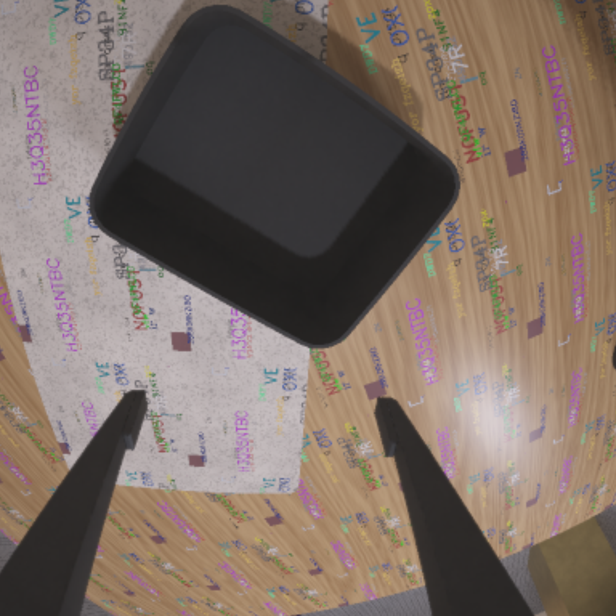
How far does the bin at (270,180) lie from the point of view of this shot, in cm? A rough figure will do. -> 31 centimeters from the camera.
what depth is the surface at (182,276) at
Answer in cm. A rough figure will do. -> 26 centimeters.
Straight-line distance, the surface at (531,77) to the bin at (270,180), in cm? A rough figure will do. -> They're about 22 centimeters apart.
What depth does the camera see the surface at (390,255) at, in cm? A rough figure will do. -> 29 centimeters from the camera.
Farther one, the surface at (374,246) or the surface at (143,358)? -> The surface at (143,358) lies farther out.
